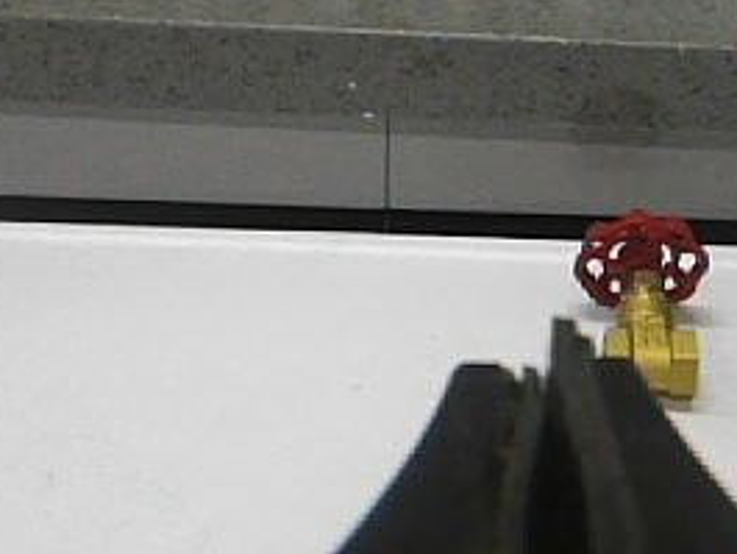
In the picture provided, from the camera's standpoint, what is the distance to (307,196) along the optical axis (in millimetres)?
622

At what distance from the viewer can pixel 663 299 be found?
1.690 feet

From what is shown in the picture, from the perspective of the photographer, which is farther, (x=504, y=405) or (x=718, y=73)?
(x=718, y=73)

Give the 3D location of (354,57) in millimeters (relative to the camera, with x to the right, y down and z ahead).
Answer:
(-6, -91, 568)

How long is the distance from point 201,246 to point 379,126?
9.3 centimetres

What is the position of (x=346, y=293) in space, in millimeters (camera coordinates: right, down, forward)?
(-9, 7, 571)

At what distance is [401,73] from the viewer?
0.57 meters

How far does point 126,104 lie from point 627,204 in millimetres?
223

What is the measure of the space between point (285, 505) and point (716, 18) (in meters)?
0.28

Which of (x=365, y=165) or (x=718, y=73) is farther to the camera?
(x=365, y=165)

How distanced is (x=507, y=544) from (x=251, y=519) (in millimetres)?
367

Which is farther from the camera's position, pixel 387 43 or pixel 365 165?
pixel 365 165

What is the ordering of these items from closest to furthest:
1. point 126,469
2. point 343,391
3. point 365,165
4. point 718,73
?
point 126,469, point 343,391, point 718,73, point 365,165

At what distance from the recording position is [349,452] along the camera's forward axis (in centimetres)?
47.8

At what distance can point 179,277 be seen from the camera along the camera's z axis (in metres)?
0.58

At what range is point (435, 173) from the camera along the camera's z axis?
0.61m

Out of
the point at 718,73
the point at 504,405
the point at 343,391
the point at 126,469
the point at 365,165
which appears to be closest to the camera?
the point at 504,405

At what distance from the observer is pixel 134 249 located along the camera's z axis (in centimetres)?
60.7

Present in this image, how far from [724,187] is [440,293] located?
14.0 cm

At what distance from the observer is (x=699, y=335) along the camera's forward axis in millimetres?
534

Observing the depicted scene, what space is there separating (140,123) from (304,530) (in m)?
0.23

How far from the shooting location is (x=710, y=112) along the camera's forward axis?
560 millimetres

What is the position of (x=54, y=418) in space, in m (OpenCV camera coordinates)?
(-0.107, 0.048, 0.500)
